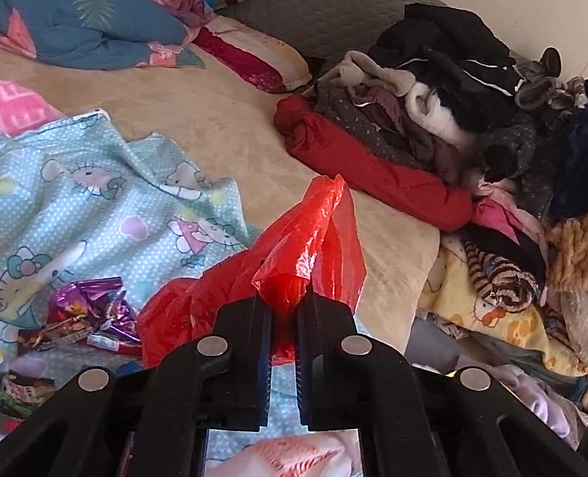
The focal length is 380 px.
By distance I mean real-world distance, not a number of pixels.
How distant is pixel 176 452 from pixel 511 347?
104.0 centimetres

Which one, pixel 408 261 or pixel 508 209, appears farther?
pixel 508 209

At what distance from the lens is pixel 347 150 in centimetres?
81.0

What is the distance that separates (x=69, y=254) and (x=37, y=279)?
42 millimetres

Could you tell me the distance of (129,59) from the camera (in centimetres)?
73.8

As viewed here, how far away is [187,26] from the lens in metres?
1.015

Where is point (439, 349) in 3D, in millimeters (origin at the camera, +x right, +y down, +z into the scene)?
(364, 289, 885)

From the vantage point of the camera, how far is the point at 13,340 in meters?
0.221

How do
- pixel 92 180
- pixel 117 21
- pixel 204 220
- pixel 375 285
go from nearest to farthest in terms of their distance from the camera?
pixel 92 180 → pixel 204 220 → pixel 375 285 → pixel 117 21

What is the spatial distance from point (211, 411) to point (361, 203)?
0.744m

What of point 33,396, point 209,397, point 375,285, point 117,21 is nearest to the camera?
point 209,397

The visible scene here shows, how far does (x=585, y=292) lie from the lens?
75.2 centimetres

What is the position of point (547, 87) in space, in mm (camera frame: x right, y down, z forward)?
(703, -381, 809)

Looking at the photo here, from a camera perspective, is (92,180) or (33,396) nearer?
(33,396)

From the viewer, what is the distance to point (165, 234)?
0.391 meters

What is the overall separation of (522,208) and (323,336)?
92.8 cm

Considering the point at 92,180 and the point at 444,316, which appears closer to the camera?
the point at 92,180

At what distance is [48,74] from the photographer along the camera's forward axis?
21.93 inches

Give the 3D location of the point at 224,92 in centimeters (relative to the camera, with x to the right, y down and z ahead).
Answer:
(-18.3, -37.9, 92.6)

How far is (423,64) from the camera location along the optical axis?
3.171 feet

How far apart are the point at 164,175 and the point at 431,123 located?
69.3cm

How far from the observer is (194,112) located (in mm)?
748

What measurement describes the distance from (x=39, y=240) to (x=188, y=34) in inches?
37.64
